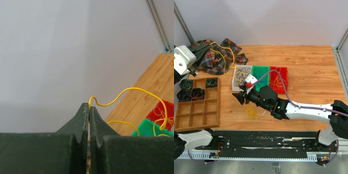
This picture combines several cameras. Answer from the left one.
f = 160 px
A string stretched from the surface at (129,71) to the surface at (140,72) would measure 9.4 cm.
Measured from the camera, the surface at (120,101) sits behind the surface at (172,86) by 16.2 cm.
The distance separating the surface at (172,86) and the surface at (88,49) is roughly 49.9 cm.
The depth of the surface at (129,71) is 99.1 cm.
